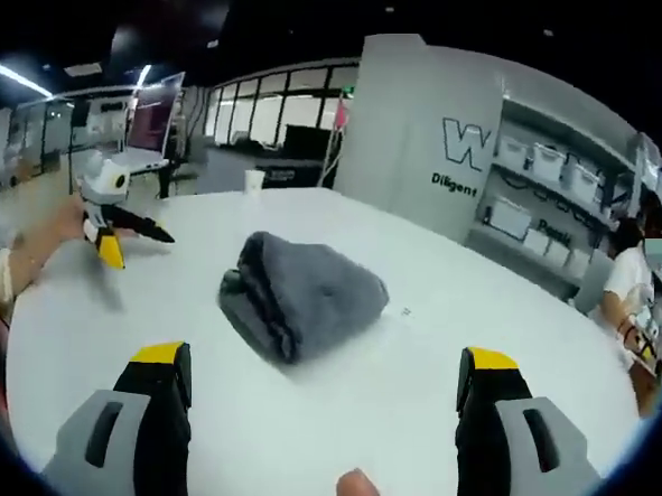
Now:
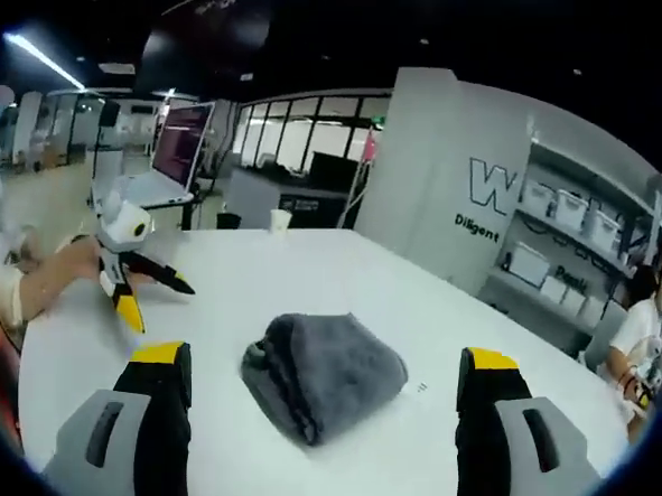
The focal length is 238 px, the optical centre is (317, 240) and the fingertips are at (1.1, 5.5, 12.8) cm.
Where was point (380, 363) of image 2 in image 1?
[358, 282]
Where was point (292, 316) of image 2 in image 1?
[262, 233]
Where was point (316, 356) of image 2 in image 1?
[289, 269]
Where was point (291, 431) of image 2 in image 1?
[269, 351]
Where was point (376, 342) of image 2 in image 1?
[354, 265]
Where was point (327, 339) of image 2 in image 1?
[301, 259]
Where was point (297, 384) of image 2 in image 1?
[272, 296]
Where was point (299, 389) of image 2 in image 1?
[274, 300]
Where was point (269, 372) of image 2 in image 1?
[246, 294]
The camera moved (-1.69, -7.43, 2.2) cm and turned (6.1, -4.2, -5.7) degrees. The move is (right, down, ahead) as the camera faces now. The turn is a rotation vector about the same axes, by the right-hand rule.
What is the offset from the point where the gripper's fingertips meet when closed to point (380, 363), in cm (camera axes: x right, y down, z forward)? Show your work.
Same point in image 1: (358, 282)
Lens distortion: too large to triangulate
Estimated depth ≈ 27.7 cm
Right of the camera ≈ 8.3 cm
Down from the camera ≈ 16.3 cm
From the fingertips = (right, down, depth) − fingertips = (8.3, 16.3, 27.7) − (1.1, 5.5, 12.8) = (7.2, 10.8, 14.9) cm
Between the fingers? no
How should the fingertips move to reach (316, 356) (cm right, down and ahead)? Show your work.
Same point in image 1: (289, 269)
Lens distortion: too large to triangulate
Estimated depth ≈ 25.0 cm
Right of the camera ≈ -0.1 cm
Down from the camera ≈ 13.4 cm
From the fingertips = (right, down, depth) − fingertips = (-0.1, 13.4, 25.0) − (1.1, 5.5, 12.8) = (-1.2, 7.9, 12.2) cm
Between the fingers? no
